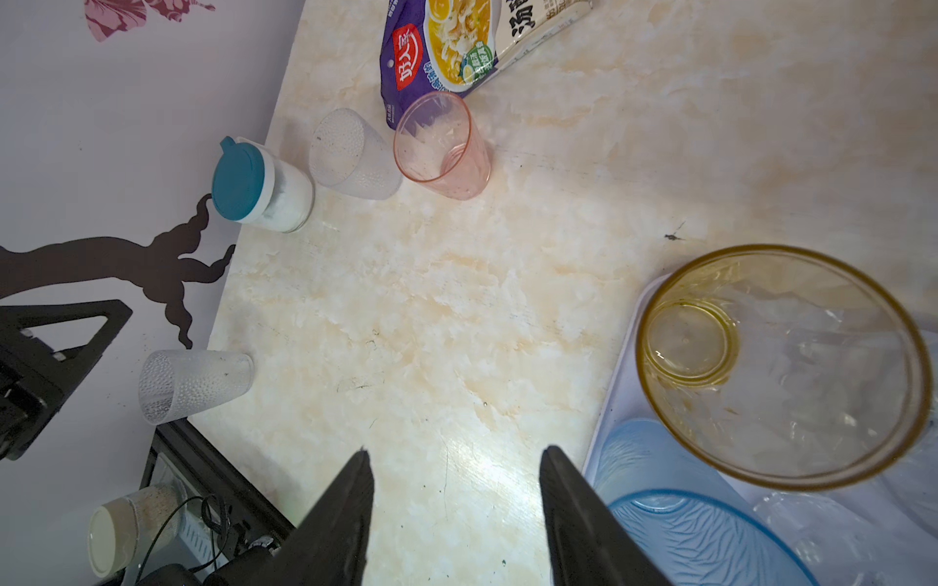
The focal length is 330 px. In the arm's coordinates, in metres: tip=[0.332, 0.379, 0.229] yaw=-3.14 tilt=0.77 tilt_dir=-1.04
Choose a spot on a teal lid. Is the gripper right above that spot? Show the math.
Teal lid: pixel (239, 169)
Where the gripper would land: (561, 382)
Error right in the picture ≈ -0.323 m
Error up in the picture ≈ 0.213 m
Picture right, in the arm's axes = (cos(yaw), sin(yaw)) = (cos(-3.14), sin(-3.14)) = (-1.000, -0.002)
Picture up, in the arm's axes = (-sin(yaw), cos(yaw)) = (0.002, -1.000)
Move = error right * picture right + error up * picture up = -0.323 * (-1.000, -0.002) + 0.213 * (0.002, -1.000) = (0.323, -0.212) m
Target = tip + move = (0.332, 0.379) + (0.323, -0.212) = (0.655, 0.167) m
Distance to move = sqrt(0.323^2 + (-0.212)^2) = 0.386 m
Lined up (within 0.02 m)? 0.386 >= 0.02, so no
